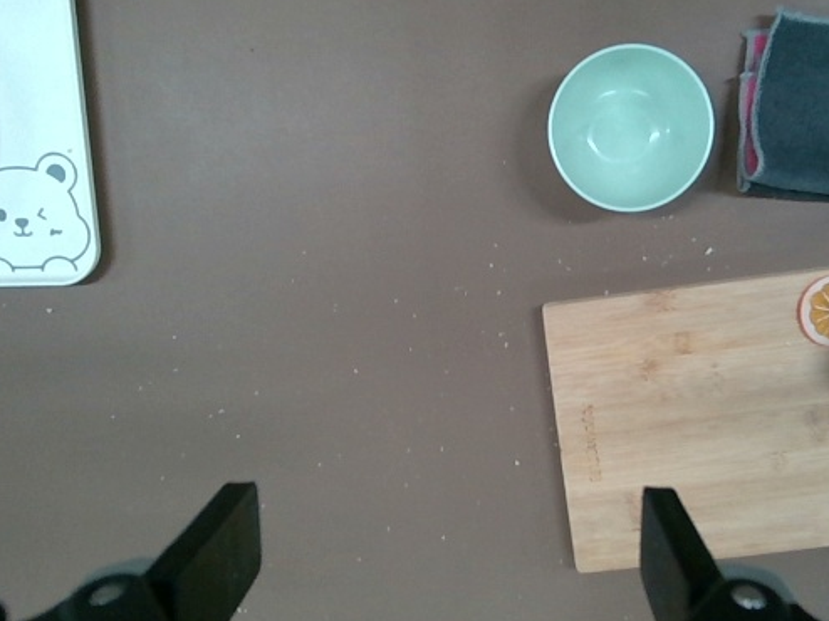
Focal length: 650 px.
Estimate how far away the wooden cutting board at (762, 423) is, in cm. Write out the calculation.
True span ≈ 23.8 cm
Edges: (745, 279), (778, 551)
Apparent span = √((778 − 745)² + (551 − 279)²) = 274 px
Distance = focal length × true span / apparent span = 650 × 23.8 / 274 = 56.5 cm
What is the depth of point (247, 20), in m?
0.53
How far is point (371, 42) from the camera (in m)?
0.53
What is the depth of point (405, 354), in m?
0.56
